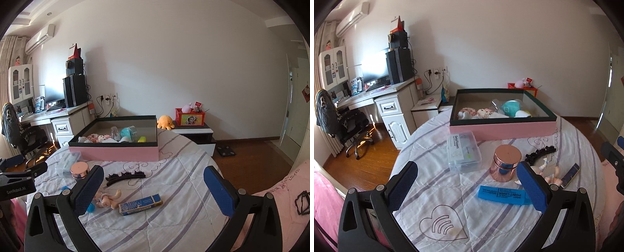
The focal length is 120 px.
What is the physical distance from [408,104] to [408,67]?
44.3 cm

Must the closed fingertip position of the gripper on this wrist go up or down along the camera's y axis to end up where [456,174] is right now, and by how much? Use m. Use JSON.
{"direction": "down", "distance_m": 0.051}

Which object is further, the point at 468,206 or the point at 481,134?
the point at 481,134

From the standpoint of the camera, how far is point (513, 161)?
0.165 metres

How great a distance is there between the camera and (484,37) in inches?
41.86

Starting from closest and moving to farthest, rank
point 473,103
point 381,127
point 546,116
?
point 546,116
point 473,103
point 381,127

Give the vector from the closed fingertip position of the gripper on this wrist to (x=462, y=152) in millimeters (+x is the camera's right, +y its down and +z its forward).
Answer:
(-7, 10, 80)

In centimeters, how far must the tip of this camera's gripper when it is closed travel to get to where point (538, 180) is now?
8.0

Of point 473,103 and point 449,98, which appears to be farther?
point 449,98

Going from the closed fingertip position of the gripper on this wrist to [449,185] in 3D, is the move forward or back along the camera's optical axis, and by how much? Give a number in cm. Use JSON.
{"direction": "forward", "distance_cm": 5.6}

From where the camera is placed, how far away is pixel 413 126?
1193 mm

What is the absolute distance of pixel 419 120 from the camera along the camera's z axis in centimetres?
122.0

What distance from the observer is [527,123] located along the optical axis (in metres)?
0.256

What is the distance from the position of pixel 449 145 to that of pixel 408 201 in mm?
133

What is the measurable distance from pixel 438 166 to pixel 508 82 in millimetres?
1427

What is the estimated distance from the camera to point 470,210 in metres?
0.146

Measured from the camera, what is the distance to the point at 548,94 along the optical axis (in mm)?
1406

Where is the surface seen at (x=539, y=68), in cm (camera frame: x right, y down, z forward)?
(97.1, -78.0, 121.8)

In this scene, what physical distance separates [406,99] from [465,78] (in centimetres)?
71.6

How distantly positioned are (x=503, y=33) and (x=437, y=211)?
1.578 meters

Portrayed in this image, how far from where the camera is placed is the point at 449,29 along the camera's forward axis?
100.2 cm

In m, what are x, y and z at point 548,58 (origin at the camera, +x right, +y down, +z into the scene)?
(1.120, -0.938, 1.119)

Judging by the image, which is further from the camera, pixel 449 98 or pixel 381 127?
pixel 381 127

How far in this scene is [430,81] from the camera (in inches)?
52.50

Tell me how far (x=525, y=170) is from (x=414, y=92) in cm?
135.6

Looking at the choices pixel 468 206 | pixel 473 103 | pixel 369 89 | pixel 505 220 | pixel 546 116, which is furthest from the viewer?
pixel 369 89

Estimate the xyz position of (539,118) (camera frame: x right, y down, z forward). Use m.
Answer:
(0.178, -0.023, 0.251)
